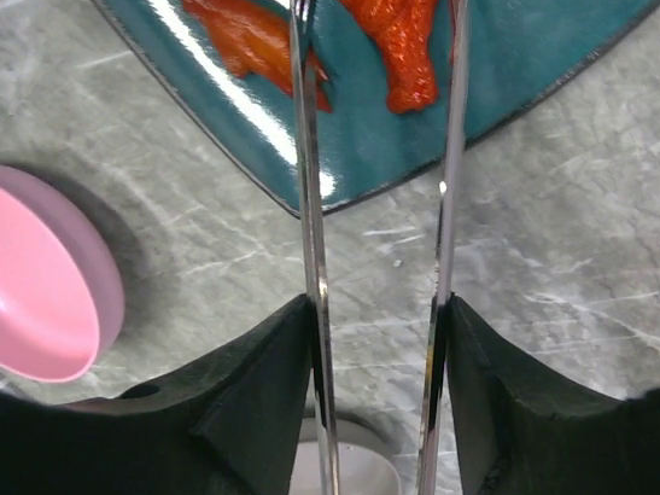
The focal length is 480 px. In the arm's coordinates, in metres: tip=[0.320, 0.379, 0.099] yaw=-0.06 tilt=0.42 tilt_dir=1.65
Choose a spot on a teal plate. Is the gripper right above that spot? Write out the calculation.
Teal plate: pixel (545, 16)
Spot straight below the gripper: (395, 206)
Gap right in the picture: about 0.054 m
Gap up in the picture: about 0.081 m
Picture right, in the arm's axes = (cos(yaw), sin(yaw)) = (cos(-0.06), sin(-0.06)) = (0.998, -0.060)
Picture up, in the arm's axes = (-sin(yaw), cos(yaw)) = (0.060, 0.998)
Move = gap right * picture right + gap up * picture up = 0.054 * (0.998, -0.060) + 0.081 * (0.060, 0.998) = (0.059, 0.078) m
Target = tip + move = (0.320, 0.379) + (0.059, 0.078) = (0.379, 0.457) m
Distance to move = sqrt(0.059^2 + 0.078^2) = 0.098 m
Lined up (within 0.02 m)? 0.098 >= 0.02, so no
